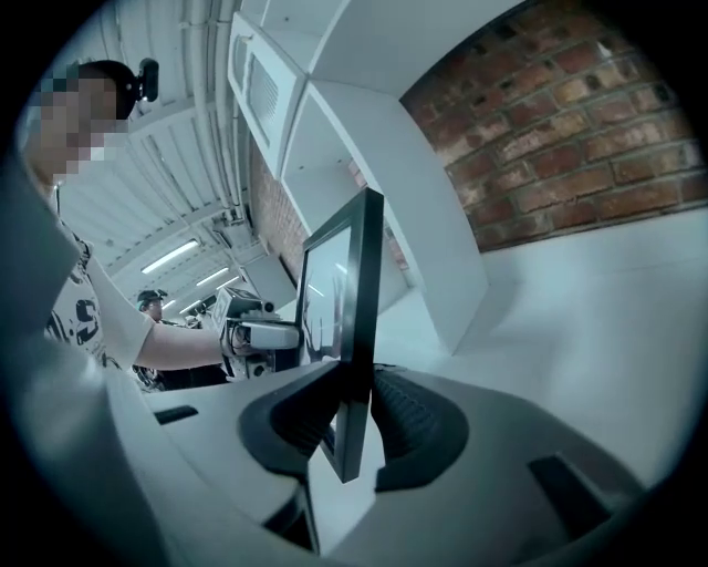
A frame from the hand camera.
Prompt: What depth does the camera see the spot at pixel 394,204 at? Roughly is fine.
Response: 20cm

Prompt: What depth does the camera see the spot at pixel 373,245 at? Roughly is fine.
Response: 11cm

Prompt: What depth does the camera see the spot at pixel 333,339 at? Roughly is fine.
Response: 12cm

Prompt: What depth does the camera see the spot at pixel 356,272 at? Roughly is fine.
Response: 11cm

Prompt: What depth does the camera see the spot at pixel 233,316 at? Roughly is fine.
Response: 22cm

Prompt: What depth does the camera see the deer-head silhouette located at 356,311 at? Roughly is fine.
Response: 10cm

